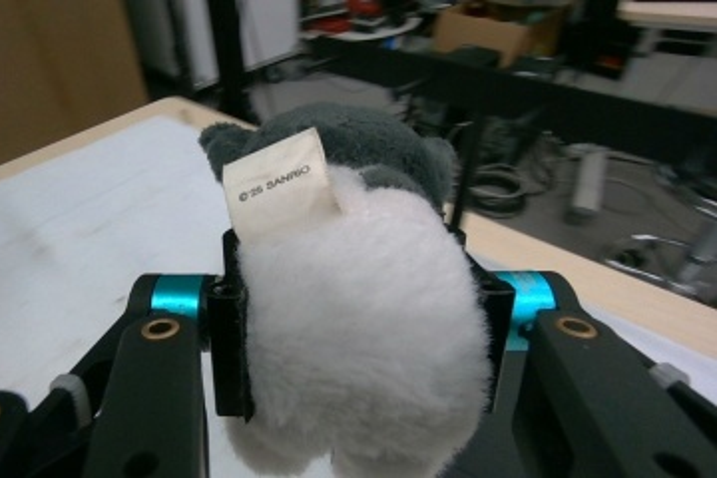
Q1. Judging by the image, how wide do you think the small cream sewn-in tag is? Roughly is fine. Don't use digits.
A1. two centimetres

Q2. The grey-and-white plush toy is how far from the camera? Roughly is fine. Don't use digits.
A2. seven centimetres

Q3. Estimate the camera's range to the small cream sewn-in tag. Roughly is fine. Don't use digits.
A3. eight centimetres

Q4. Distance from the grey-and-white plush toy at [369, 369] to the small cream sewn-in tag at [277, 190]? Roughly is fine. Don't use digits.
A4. four centimetres

